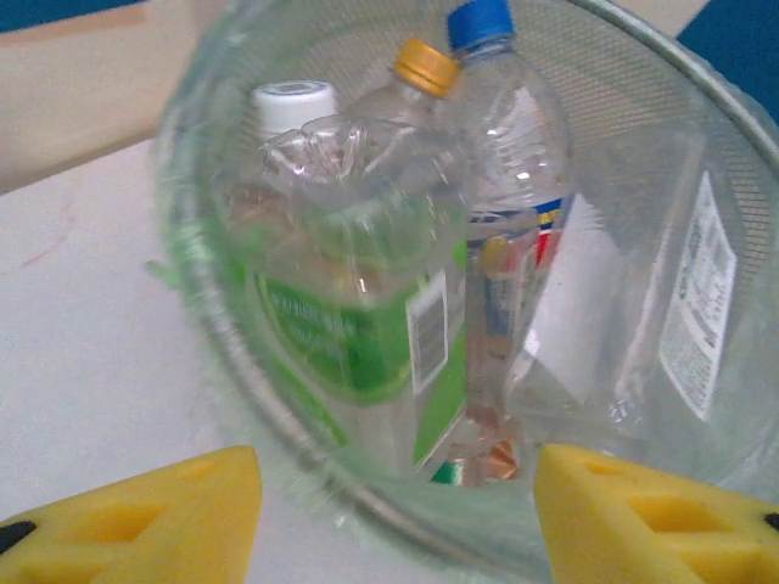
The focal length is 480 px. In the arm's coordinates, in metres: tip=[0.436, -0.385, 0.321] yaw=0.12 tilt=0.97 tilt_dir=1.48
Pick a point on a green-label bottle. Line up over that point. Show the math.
Green-label bottle: at (365, 329)
Spot straight below the gripper: (373, 481)
Gap right in the picture ~ -0.004 m
Gap up in the picture ~ 0.035 m
Picture right, in the arm's axes = (cos(yaw), sin(yaw)) = (cos(0.12), sin(0.12)) = (0.993, 0.120)
Picture up, in the arm's axes = (-sin(yaw), cos(yaw)) = (-0.120, 0.993)
Move = gap right * picture right + gap up * picture up = -0.004 * (0.993, 0.120) + 0.035 * (-0.120, 0.993) = (-0.008, 0.034) m
Goal = tip + move = (0.436, -0.385) + (-0.008, 0.034) = (0.428, -0.351) m
Distance to move = sqrt((-0.008)**2 + 0.034**2) = 0.035 m
Already lined up (within 0.02 m)? 0.035 >= 0.02, so no
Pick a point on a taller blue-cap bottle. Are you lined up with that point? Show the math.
Taller blue-cap bottle: at (511, 146)
Spot straight below the gripper: (373, 481)
Gap right in the picture ~ 0.076 m
Gap up in the picture ~ 0.158 m
Picture right, in the arm's axes = (cos(yaw), sin(yaw)) = (cos(0.12), sin(0.12)) = (0.993, 0.120)
Picture up, in the arm's axes = (-sin(yaw), cos(yaw)) = (-0.120, 0.993)
Move = gap right * picture right + gap up * picture up = 0.076 * (0.993, 0.120) + 0.158 * (-0.120, 0.993) = (0.057, 0.166) m
Goal = tip + move = (0.436, -0.385) + (0.057, 0.166) = (0.493, -0.219) m
Distance to move = sqrt(0.057**2 + 0.166**2) = 0.176 m
Lined up (within 0.02 m)? 0.176 >= 0.02, so no
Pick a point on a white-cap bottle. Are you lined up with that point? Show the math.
White-cap bottle: at (292, 104)
Spot straight below the gripper: (373, 481)
Gap right in the picture ~ -0.029 m
Gap up in the picture ~ 0.124 m
Picture right, in the arm's axes = (cos(yaw), sin(yaw)) = (cos(0.12), sin(0.12)) = (0.993, 0.120)
Picture up, in the arm's axes = (-sin(yaw), cos(yaw)) = (-0.120, 0.993)
Move = gap right * picture right + gap up * picture up = -0.029 * (0.993, 0.120) + 0.124 * (-0.120, 0.993) = (-0.044, 0.120) m
Goal = tip + move = (0.436, -0.385) + (-0.044, 0.120) = (0.392, -0.265) m
Distance to move = sqrt((-0.044)**2 + 0.120**2) = 0.128 m
Lined up (within 0.02 m)? 0.128 >= 0.02, so no
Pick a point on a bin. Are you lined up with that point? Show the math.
Bin: at (621, 79)
Spot straight below the gripper: (373, 481)
Gap right in the picture ~ 0.137 m
Gap up in the picture ~ 0.204 m
Picture right, in the arm's axes = (cos(yaw), sin(yaw)) = (cos(0.12), sin(0.12)) = (0.993, 0.120)
Picture up, in the arm's axes = (-sin(yaw), cos(yaw)) = (-0.120, 0.993)
Move = gap right * picture right + gap up * picture up = 0.137 * (0.993, 0.120) + 0.204 * (-0.120, 0.993) = (0.112, 0.219) m
Goal = tip + move = (0.436, -0.385) + (0.112, 0.219) = (0.548, -0.166) m
Distance to move = sqrt(0.112**2 + 0.219**2) = 0.246 m
Lined up (within 0.02 m)? 0.246 >= 0.02, so no
